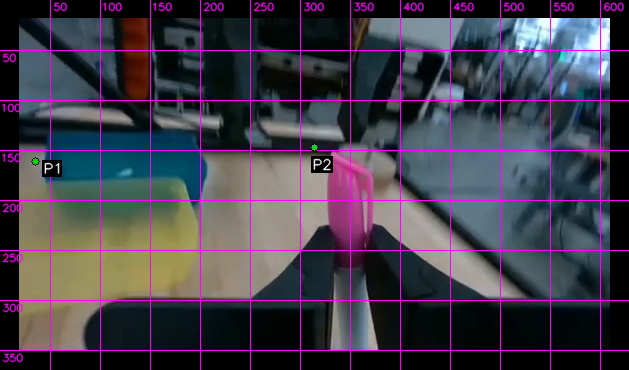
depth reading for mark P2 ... 719 millimeters
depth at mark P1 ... 442 millimeters
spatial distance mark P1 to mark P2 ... 504 millimeters
